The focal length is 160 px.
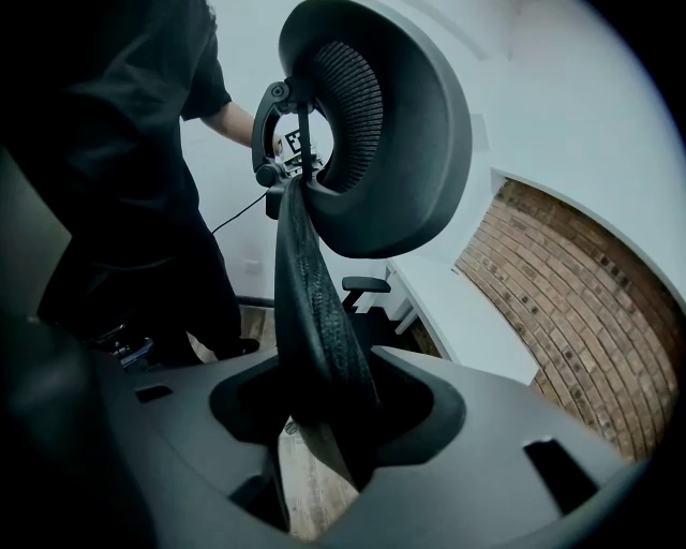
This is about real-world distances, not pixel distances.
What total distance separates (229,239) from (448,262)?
4.661 feet

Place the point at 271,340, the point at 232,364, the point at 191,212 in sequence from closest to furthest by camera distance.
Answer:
the point at 232,364
the point at 191,212
the point at 271,340

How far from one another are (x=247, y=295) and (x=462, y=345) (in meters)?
1.250

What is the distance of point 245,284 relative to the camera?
3.362ft

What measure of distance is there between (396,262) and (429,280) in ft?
0.590

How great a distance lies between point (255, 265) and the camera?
950 millimetres

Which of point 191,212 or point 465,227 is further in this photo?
point 465,227

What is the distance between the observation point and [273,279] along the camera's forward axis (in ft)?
3.367

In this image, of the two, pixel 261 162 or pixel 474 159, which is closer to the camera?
pixel 261 162

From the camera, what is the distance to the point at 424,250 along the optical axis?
946 mm

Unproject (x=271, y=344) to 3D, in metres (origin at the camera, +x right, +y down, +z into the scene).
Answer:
(-0.432, 0.486, 0.945)

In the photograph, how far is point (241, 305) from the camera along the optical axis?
1100mm

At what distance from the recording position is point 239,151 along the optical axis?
1.964 ft

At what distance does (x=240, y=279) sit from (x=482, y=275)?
1.562 m

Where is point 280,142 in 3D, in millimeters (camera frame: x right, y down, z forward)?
(-149, -325, 339)

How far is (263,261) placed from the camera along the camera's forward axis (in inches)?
37.07

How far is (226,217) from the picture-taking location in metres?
0.766

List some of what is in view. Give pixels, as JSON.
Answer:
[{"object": "headrest", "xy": [412, 118]}]
